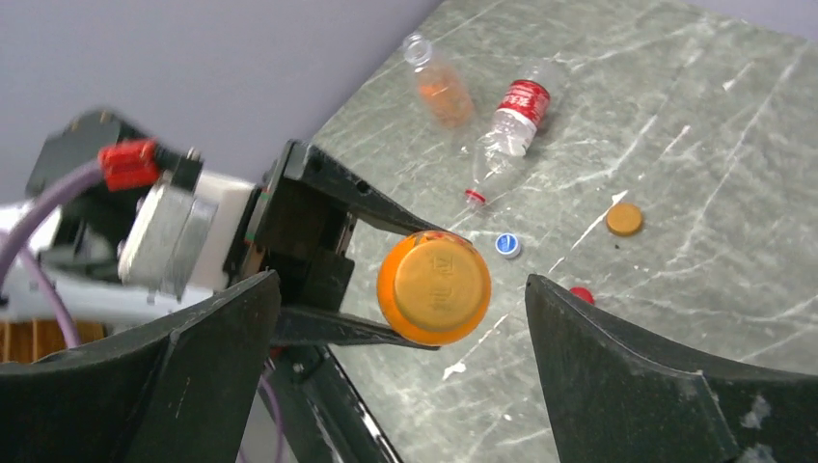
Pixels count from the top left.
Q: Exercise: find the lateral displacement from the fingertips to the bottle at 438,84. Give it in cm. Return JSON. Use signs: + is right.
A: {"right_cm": 3.2}
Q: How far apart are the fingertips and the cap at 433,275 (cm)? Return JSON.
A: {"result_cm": 3.7}
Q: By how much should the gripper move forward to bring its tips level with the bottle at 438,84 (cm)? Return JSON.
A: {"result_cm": 39.5}
